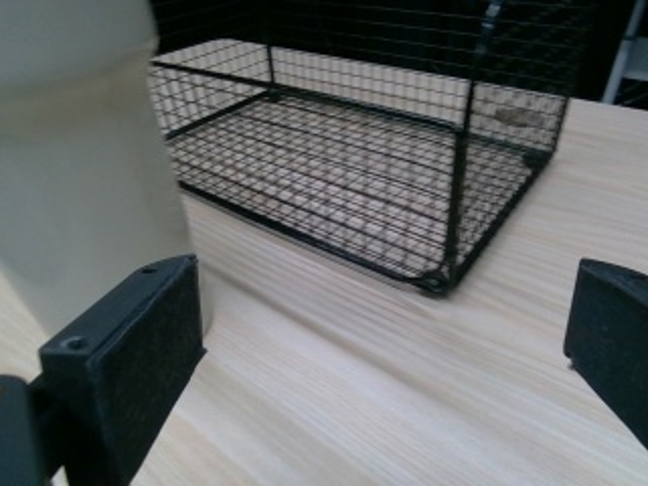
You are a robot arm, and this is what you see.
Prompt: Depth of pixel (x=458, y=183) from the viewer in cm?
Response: 19.9

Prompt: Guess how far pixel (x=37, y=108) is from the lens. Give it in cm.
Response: 13.6

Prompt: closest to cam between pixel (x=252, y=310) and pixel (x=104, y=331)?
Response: pixel (x=104, y=331)

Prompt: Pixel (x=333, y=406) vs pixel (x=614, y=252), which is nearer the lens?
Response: pixel (x=333, y=406)

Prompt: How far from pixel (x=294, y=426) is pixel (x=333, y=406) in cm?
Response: 1.9

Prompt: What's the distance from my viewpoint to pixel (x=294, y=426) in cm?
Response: 19.3

